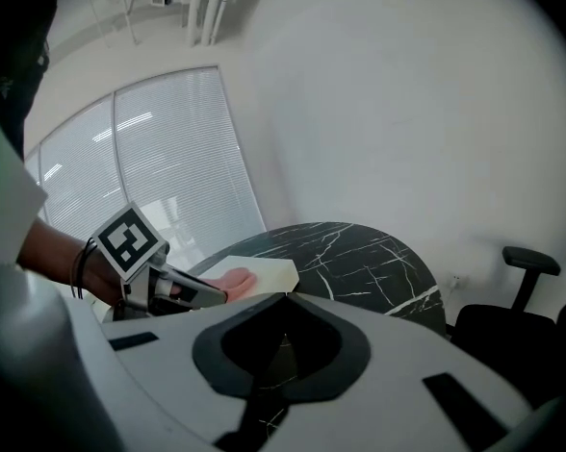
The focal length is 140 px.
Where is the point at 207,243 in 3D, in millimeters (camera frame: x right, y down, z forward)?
(-679, 162, 1231)

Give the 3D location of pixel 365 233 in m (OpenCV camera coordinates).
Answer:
(0.262, 0.024, 0.424)

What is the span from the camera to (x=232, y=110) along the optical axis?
1125mm

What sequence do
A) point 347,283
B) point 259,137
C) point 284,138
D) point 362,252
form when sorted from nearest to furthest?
point 347,283, point 362,252, point 284,138, point 259,137

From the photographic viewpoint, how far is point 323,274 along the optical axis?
0.32 meters

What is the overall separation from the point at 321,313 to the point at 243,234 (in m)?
1.36

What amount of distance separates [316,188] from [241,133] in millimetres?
899

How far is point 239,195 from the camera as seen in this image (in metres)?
1.31

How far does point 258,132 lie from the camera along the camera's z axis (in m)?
1.25

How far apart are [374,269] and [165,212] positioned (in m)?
1.42

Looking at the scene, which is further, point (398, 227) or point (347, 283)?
point (398, 227)

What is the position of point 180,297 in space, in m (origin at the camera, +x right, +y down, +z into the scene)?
(-0.134, 0.094, 0.159)

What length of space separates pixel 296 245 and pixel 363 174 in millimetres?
503

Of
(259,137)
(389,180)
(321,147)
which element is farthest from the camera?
(259,137)

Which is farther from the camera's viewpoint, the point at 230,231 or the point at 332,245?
the point at 230,231

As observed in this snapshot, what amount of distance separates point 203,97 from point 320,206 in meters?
1.48

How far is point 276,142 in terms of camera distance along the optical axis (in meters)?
1.21

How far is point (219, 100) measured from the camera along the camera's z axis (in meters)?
1.07

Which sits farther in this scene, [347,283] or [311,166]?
[311,166]

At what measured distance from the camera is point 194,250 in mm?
1186

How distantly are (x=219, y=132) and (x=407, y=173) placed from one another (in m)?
1.44

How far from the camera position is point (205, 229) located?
1211mm

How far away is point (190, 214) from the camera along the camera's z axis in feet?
3.73
